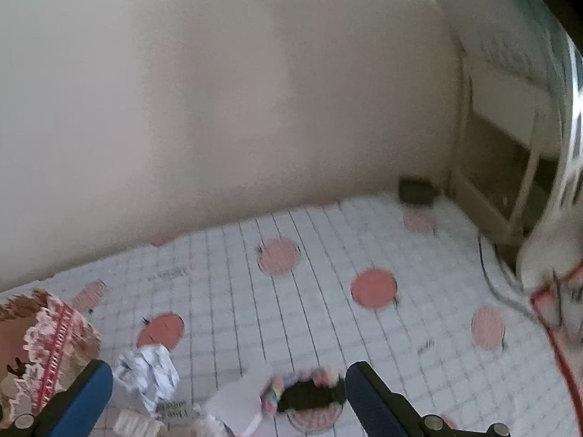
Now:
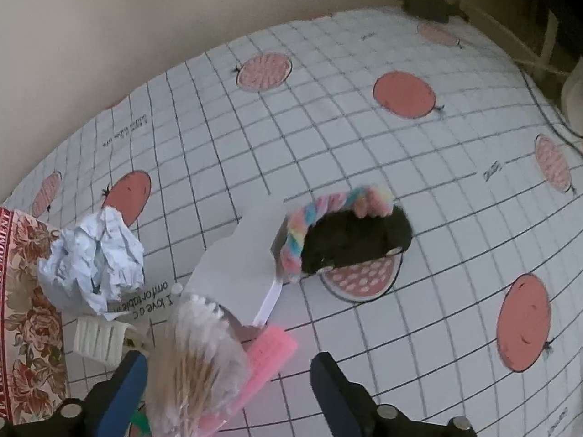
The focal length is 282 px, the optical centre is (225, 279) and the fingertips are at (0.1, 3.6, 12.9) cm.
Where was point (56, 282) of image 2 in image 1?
[120, 384]
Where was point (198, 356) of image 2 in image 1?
out of view
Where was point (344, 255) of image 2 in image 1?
[303, 404]
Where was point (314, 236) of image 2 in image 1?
[287, 392]
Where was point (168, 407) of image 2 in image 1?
out of view
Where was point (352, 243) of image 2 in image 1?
[309, 398]
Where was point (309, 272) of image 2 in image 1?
[281, 411]
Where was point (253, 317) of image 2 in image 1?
[242, 432]
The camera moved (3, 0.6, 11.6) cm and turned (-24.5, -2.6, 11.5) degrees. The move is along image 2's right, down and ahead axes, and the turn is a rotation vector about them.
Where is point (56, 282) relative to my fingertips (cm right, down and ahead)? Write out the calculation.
Same point in image 1: (120, 384)
Lens distortion: too large to triangulate
Depth by eye ≈ 15.5 cm
Right of the camera ≈ -10.7 cm
Down from the camera ≈ 0.2 cm
From the fingertips = (right, down, depth) − fingertips = (-10.7, 0.2, 15.5) − (0.1, 3.6, 12.9) = (-10.8, -3.4, 2.6) cm
Would the fingertips close on that exact spot? no
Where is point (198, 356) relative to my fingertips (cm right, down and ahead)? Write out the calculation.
Same point in image 1: out of view, so can't triangulate
Depth by eye ≈ 14.3 cm
Right of the camera ≈ -1.4 cm
Down from the camera ≈ 4.1 cm
From the fingertips = (right, down, depth) − fingertips = (-1.4, 4.1, 14.3) − (0.1, 3.6, 12.9) = (-1.5, 0.5, 1.4) cm
Would the fingertips close on that exact spot? maybe
